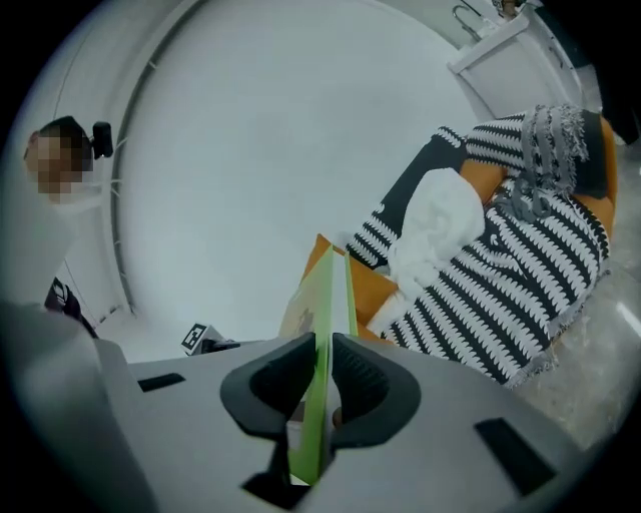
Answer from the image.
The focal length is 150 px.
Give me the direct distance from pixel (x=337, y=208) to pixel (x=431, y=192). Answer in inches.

Approx. 17 inches.

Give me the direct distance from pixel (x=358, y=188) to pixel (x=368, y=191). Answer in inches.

Approx. 2 inches.

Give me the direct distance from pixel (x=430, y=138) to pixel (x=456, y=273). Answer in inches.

Approx. 26 inches.

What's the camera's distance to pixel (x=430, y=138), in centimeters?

Approx. 53 centimeters.

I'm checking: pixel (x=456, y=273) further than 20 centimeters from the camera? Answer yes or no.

Yes.

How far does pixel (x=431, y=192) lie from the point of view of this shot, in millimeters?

Approx. 494 millimeters.

